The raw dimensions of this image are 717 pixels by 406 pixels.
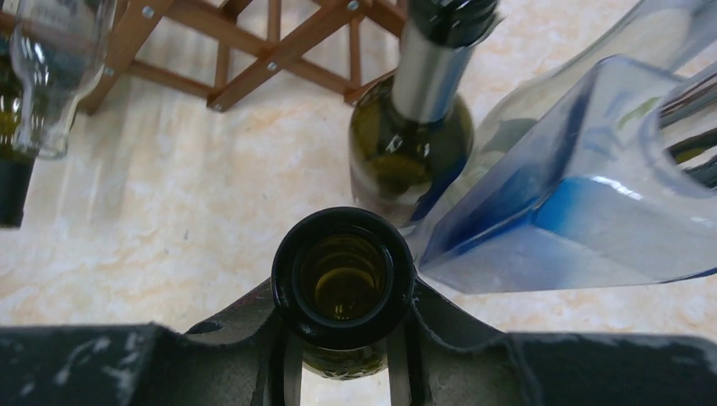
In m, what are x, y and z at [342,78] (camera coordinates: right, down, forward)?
(-0.017, -0.135, 0.389)

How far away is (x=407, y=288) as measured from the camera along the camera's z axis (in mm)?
91

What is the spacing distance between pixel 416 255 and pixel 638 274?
0.25 metres

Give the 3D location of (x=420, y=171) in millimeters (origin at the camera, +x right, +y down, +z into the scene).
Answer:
(33, -18, 198)

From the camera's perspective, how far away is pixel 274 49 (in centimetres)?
32.4

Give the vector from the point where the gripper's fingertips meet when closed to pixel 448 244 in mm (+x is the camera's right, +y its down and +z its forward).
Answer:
(70, 9, 122)

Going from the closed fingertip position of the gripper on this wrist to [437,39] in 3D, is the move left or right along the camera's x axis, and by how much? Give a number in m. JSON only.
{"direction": "right", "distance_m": 0.029}

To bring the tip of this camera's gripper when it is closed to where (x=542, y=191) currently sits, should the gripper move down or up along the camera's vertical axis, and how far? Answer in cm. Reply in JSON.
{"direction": "up", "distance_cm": 2.5}

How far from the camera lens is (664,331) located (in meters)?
0.36

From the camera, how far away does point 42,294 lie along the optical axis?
1.209ft

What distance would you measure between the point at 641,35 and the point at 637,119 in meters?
0.08

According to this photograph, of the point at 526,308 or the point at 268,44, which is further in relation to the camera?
the point at 526,308

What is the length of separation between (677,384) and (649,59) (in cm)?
17.9

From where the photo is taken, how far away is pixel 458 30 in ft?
0.36

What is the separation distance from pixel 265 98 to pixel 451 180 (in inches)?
11.37

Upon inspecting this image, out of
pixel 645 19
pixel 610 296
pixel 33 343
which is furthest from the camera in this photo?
pixel 610 296

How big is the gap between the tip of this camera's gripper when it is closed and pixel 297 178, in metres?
0.26

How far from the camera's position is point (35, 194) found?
15.54 inches

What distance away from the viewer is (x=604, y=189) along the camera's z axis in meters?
0.11

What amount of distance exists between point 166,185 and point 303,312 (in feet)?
1.23

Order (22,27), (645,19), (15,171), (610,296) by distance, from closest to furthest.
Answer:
(645,19) → (22,27) → (15,171) → (610,296)

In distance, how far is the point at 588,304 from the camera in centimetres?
36.6

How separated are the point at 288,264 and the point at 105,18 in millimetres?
317

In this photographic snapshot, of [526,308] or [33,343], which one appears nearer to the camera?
[33,343]

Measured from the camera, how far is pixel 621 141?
11.0cm

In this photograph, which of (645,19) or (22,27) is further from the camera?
(22,27)

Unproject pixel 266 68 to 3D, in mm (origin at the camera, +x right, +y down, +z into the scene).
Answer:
(-86, -128, 340)
